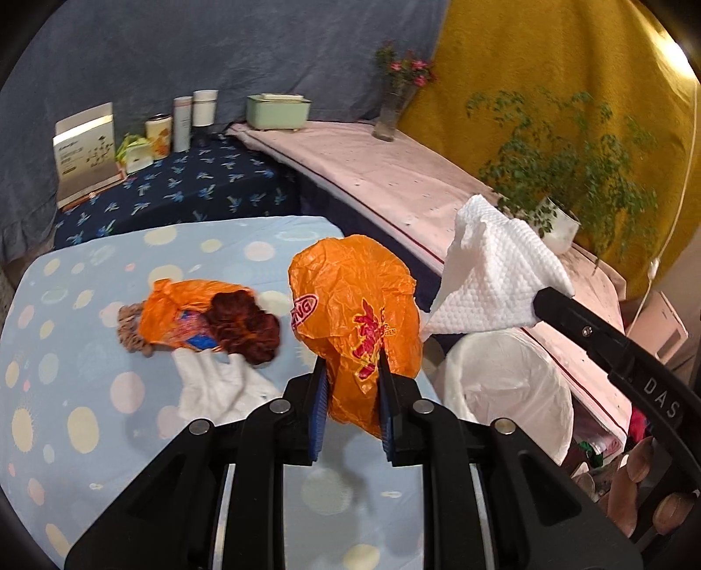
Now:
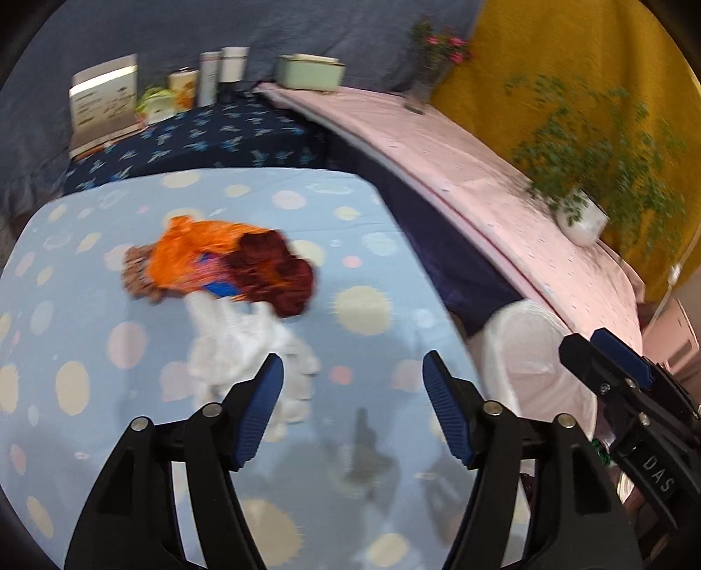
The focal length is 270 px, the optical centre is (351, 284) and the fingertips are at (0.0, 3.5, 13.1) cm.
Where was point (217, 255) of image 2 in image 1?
[197, 312]
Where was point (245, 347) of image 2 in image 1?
[225, 392]
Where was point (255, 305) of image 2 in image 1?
[230, 357]
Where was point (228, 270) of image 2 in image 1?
[206, 325]
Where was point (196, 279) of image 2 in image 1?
[180, 334]
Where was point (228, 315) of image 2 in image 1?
[209, 365]
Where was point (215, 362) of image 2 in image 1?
[201, 406]
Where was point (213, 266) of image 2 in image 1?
[193, 322]
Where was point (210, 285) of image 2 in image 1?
[192, 339]
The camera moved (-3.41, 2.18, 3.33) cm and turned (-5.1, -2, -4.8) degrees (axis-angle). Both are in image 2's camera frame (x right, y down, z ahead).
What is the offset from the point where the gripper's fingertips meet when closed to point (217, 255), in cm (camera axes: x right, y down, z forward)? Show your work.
Match in image 1: (197, 312)
Lens distortion: too large to triangulate
Depth ≈ 24.3 cm
Right of the camera ≈ -13.2 cm
Down from the camera ≈ -2.9 cm
Offset = (right, down, depth) - fingertips = (-13.2, -2.9, 24.3) - (0.0, 3.5, 13.1) = (-13.2, -6.4, 11.2) cm
Between the fingers? no
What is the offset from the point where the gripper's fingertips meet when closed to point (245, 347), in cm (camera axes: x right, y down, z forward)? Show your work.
Match in image 1: (225, 392)
Lens distortion: too large to triangulate
Depth ≈ 20.0 cm
Right of the camera ≈ -8.5 cm
Down from the camera ≈ 5.0 cm
Offset = (right, down, depth) - fingertips = (-8.5, 5.0, 20.0) - (0.0, 3.5, 13.1) = (-8.5, 1.5, 6.9) cm
Between the fingers? no
